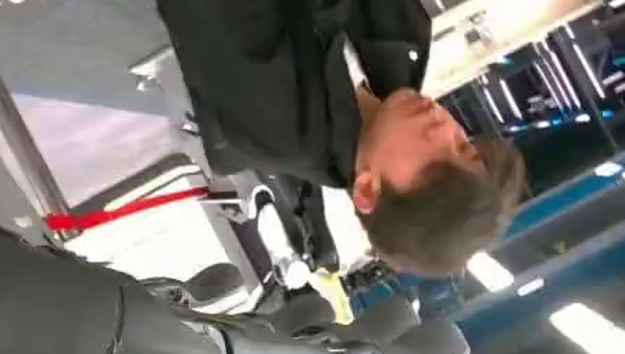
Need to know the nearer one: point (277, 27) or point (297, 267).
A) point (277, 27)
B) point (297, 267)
A
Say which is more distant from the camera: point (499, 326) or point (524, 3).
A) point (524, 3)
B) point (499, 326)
B
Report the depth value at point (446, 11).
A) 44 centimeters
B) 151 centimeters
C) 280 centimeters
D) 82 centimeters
C
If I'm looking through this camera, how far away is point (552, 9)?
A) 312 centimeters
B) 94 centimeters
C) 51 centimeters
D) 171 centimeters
A
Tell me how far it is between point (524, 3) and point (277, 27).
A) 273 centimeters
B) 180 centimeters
A
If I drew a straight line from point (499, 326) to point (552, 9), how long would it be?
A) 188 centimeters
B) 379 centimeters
A
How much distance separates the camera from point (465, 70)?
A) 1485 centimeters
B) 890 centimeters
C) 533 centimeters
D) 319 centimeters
D
